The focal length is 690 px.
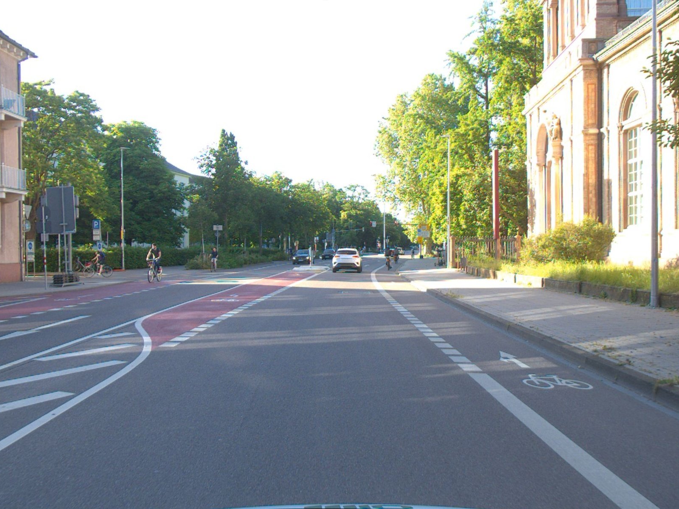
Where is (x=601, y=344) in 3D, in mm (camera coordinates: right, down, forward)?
(3918, 1279, 10373)

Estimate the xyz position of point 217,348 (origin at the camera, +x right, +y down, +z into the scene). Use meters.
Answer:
(-1.88, 1.37, 10.51)

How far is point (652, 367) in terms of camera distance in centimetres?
835

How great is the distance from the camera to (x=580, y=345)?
1034 centimetres

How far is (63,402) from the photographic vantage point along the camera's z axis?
6.88 m

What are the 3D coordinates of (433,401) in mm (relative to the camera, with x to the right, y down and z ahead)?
(960, 1439, 7064)

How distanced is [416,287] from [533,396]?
64.2ft

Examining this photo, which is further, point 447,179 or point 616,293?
point 447,179

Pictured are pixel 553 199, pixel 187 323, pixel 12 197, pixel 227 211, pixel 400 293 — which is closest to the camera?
pixel 187 323

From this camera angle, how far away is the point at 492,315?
1524 cm

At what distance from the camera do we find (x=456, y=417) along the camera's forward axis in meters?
6.43

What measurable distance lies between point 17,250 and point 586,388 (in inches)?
1286

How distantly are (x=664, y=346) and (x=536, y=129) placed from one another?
114 ft

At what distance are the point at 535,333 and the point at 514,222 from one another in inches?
1363

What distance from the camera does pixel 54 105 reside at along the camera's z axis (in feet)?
158

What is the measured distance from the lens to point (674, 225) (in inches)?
1035

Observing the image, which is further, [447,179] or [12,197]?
[447,179]

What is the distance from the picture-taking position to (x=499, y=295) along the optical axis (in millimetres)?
20511

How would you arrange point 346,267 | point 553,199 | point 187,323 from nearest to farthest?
point 187,323 → point 553,199 → point 346,267

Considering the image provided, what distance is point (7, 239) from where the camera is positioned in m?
33.2

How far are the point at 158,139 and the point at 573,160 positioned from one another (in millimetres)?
45148

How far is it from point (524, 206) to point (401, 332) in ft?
122

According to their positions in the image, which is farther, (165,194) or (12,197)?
(165,194)
